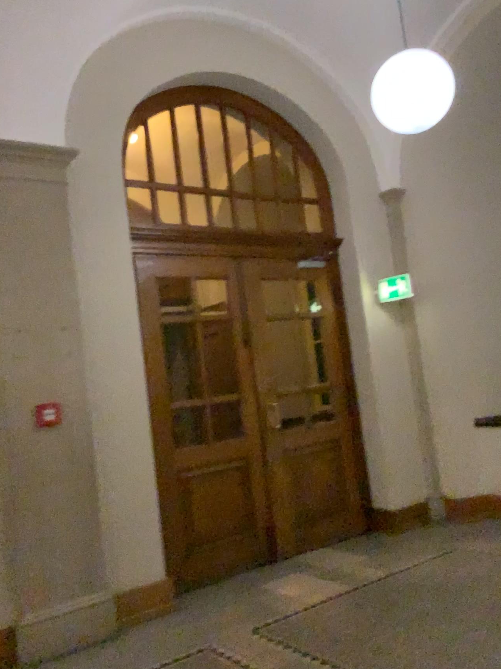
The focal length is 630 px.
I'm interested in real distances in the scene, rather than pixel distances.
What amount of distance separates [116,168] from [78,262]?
82 cm

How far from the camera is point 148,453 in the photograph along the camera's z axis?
182 inches

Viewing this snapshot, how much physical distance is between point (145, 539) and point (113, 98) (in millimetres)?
3271

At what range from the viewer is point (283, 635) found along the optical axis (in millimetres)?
3786

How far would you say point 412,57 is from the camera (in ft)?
12.5

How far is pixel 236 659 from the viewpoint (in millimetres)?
3536

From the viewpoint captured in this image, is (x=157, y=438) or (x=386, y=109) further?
(x=157, y=438)

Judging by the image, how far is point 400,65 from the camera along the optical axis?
3.76m

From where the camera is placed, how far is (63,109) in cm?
438

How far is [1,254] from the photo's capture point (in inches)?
158

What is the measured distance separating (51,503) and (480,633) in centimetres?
266

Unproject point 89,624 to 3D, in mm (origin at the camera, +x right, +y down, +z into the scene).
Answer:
(-1022, 1838, 4002)

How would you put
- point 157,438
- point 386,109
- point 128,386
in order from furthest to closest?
point 157,438 → point 128,386 → point 386,109

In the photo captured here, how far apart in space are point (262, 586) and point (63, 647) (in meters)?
1.52

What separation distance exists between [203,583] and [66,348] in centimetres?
218

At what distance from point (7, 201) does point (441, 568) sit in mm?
4024

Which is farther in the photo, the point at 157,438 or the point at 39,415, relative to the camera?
the point at 157,438

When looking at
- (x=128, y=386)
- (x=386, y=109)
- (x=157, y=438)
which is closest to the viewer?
(x=386, y=109)

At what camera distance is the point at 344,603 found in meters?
4.20

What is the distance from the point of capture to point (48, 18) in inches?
163

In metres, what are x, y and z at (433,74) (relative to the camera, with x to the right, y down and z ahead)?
(1.09, -1.55, 3.76)

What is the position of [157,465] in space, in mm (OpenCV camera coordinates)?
(-721, 1010, 4859)
